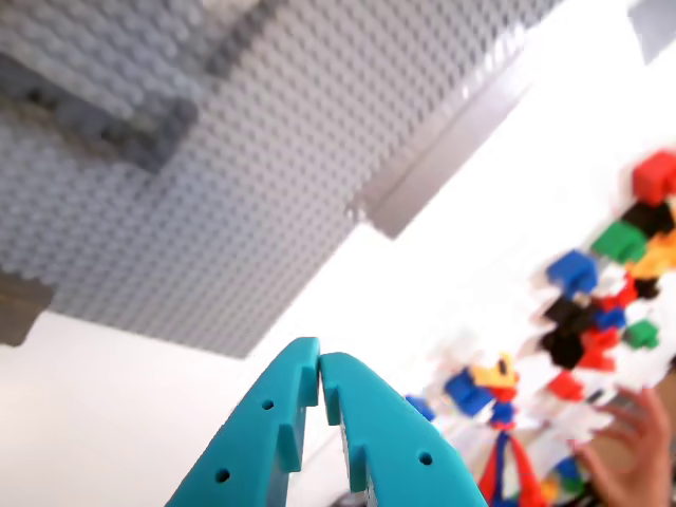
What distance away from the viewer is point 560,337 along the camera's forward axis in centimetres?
35.5

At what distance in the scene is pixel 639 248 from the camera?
293mm
